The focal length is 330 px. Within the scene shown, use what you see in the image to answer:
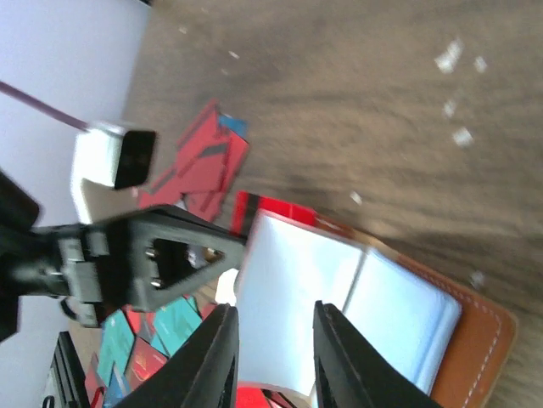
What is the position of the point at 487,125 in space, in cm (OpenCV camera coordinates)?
(10.0, -3.6, 15.0)

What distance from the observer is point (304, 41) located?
0.862ft

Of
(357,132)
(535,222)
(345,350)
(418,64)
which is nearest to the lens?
(345,350)

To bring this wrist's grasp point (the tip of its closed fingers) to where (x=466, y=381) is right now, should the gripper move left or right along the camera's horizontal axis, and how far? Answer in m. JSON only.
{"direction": "right", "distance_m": 0.079}

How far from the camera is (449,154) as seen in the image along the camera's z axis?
16.1 centimetres

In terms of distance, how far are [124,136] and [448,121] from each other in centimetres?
18.4

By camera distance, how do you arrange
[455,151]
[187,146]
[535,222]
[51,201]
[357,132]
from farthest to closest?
[51,201]
[187,146]
[357,132]
[455,151]
[535,222]

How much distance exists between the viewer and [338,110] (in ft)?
0.726

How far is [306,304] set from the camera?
0.627 feet

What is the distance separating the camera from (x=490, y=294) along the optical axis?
0.449 ft

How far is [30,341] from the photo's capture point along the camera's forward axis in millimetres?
654

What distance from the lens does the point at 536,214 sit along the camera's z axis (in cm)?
13.1

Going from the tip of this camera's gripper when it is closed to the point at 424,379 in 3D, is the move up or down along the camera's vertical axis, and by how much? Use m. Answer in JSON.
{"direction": "down", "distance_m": 0.042}

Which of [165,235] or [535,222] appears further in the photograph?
[165,235]

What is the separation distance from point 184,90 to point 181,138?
7.0cm

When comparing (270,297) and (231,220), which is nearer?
(270,297)

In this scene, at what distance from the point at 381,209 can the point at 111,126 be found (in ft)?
0.558

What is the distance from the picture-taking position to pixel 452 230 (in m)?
0.153

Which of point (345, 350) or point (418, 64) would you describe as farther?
point (418, 64)

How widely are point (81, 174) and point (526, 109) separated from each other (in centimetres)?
24.1

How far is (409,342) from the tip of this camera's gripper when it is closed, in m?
0.087

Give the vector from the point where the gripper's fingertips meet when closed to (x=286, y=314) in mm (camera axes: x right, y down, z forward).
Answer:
(8, 31, 101)

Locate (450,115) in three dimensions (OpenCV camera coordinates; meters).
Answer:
(0.090, -0.044, 0.164)

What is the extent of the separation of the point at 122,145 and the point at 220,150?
4.95 inches

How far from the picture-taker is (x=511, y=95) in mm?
146

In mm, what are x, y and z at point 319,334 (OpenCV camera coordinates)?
(13, 35, 88)

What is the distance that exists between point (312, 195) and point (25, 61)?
64.0cm
